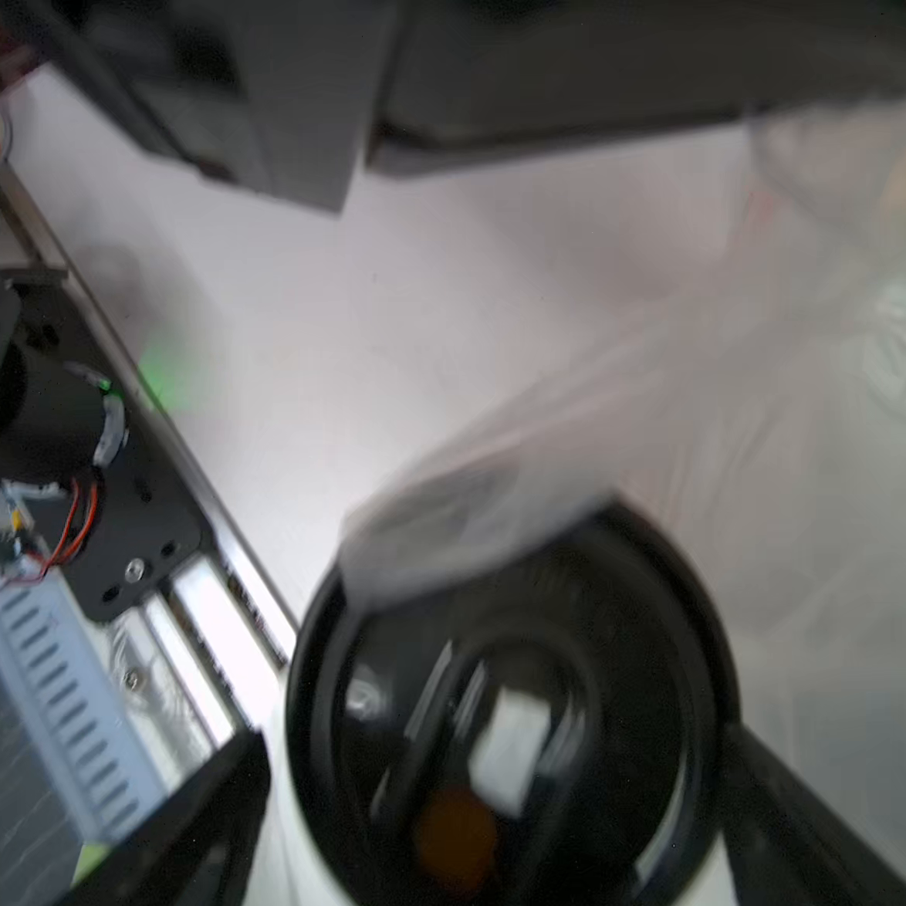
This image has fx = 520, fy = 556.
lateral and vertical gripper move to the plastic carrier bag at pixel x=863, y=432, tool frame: Right: 20.3 centimetres, then down: 2.9 centimetres.
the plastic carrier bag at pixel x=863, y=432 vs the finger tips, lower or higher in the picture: Higher.
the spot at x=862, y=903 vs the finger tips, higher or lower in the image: Lower.
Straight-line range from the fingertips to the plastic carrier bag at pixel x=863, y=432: 28.8 centimetres.
